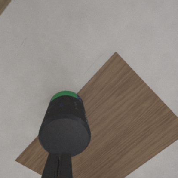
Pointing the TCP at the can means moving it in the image up.
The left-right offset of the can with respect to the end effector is 0.3 cm to the right.
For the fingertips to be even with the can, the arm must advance 4.3 cm.
